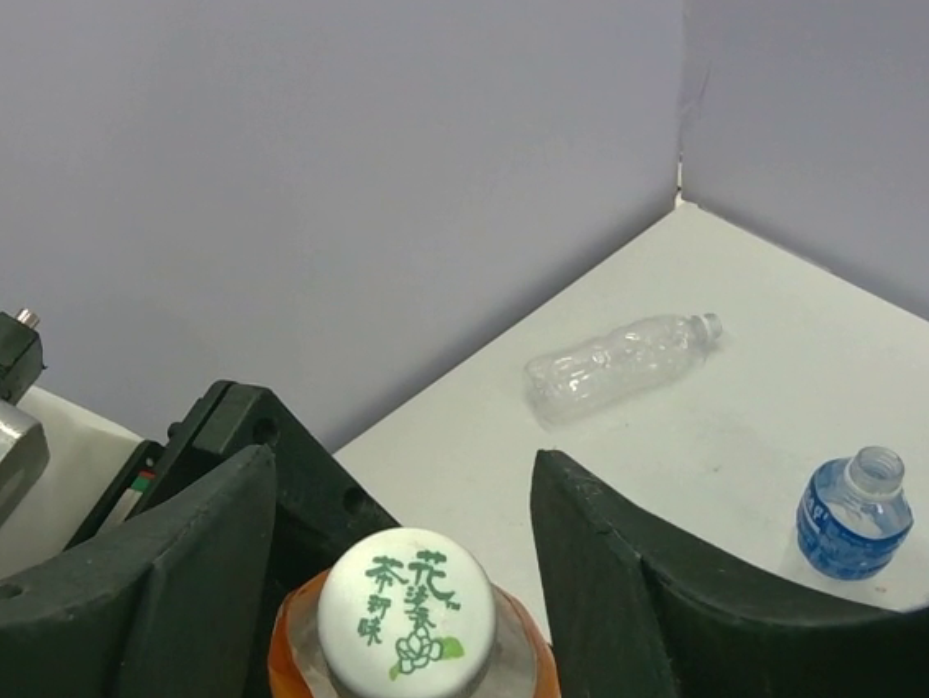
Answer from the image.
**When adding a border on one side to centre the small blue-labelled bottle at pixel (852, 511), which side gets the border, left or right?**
Right

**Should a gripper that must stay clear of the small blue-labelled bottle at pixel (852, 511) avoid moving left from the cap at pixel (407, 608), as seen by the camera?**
No

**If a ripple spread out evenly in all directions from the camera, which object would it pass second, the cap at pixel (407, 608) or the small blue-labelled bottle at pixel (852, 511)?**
The small blue-labelled bottle

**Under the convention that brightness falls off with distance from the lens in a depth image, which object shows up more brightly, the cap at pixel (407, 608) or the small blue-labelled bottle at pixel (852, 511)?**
The cap

